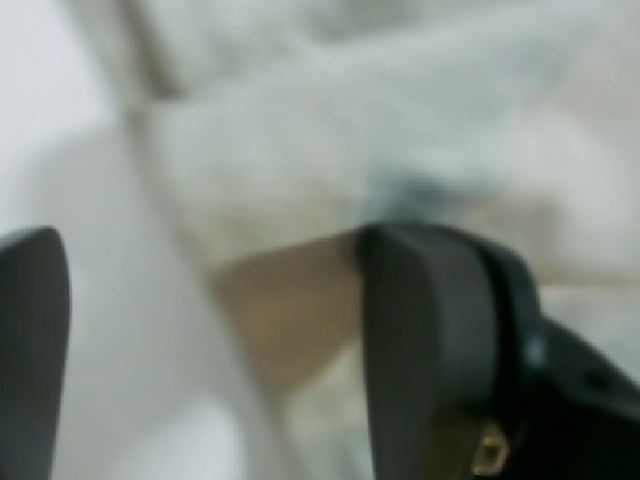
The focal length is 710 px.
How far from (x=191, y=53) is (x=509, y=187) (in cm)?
6.9

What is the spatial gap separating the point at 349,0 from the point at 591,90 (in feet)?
0.160

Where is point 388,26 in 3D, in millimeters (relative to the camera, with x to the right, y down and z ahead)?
(13, -41, 145)

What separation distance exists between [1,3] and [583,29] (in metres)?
0.119

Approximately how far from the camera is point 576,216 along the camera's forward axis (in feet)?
0.483

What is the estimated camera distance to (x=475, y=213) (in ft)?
0.486

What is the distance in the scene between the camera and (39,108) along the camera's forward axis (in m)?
0.160

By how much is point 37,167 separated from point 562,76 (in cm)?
11.4

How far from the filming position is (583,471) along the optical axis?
7.9 cm

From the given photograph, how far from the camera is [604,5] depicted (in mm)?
141

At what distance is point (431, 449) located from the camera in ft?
0.281

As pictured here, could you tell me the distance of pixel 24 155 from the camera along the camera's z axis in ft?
0.533

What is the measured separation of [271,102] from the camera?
5.82 inches

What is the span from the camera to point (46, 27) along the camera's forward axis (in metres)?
0.155

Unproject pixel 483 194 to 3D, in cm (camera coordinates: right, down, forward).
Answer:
(3.1, -0.8, 14.6)

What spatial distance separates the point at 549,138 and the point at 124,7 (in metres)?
0.089

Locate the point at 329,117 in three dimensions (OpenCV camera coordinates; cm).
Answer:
(0.1, -2.4, 14.6)

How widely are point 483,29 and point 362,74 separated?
0.024m
